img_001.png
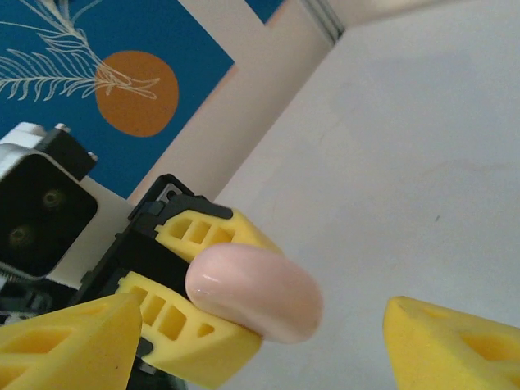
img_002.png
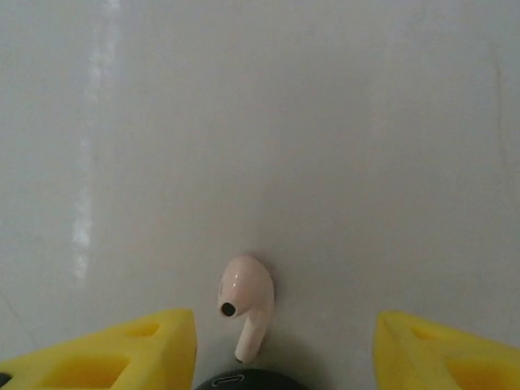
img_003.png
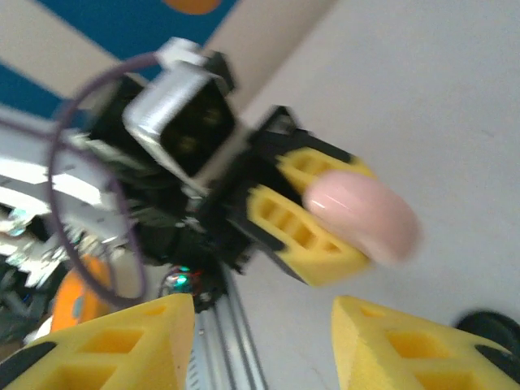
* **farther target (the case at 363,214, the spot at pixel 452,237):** spot at pixel 452,237
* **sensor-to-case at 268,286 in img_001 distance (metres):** 0.095
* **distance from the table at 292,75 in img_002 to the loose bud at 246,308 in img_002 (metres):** 0.061
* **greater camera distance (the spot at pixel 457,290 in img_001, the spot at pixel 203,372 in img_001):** spot at pixel 457,290 in img_001
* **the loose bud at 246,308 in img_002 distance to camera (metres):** 0.112
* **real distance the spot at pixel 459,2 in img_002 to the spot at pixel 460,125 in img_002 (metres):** 0.030
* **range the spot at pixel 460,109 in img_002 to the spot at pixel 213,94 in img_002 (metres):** 0.064
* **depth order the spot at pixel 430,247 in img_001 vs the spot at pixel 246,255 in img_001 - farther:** spot at pixel 430,247 in img_001
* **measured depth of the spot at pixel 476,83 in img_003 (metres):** 0.334
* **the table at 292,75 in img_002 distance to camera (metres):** 0.109
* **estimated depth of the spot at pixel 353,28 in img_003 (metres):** 0.534
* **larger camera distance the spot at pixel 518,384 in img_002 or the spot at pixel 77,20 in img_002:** spot at pixel 77,20 in img_002
